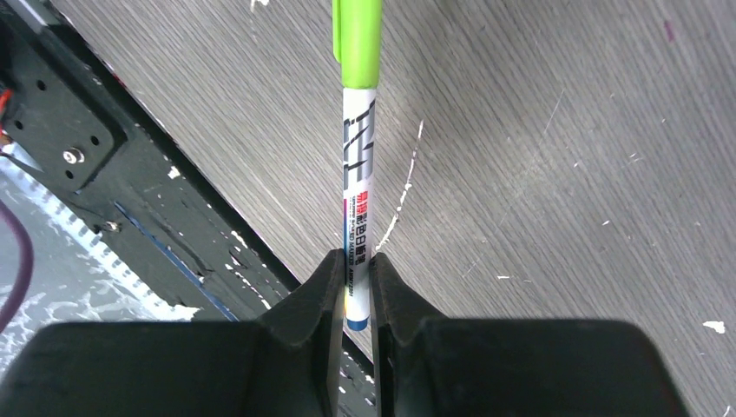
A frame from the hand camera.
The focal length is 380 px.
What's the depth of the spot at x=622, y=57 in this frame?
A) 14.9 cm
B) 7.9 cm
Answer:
A
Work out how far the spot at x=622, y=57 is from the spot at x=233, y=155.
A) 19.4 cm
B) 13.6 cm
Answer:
A
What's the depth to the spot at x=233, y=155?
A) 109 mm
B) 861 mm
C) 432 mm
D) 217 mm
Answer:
D
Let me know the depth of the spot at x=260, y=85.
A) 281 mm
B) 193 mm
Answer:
B
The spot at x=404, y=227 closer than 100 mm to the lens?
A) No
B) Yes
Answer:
A
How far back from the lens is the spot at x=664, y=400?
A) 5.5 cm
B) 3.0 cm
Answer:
B
